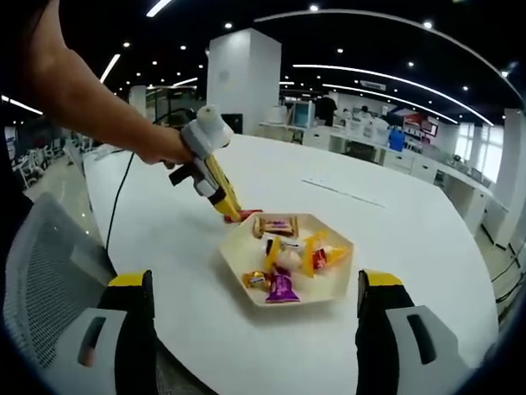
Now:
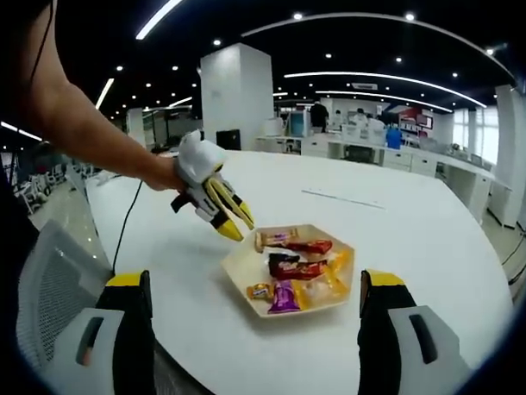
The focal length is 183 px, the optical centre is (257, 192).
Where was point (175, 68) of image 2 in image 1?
[183, 48]
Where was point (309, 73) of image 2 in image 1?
[318, 65]
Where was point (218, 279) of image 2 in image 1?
[214, 263]
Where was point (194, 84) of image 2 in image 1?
[201, 66]
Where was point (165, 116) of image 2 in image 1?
[168, 95]
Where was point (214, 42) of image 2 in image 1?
[225, 25]
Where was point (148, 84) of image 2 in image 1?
[154, 62]
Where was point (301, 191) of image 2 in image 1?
[302, 180]
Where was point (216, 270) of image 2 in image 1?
[213, 253]
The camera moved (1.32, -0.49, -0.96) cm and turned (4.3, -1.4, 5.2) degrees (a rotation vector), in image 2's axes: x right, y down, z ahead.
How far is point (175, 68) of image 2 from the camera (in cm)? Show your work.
In image 1: (183, 48)
Lens distortion: too large to triangulate
Depth ≈ 324.0 cm
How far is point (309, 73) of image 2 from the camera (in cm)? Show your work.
In image 1: (318, 65)
Lens distortion: too large to triangulate
Depth ≈ 419.0 cm
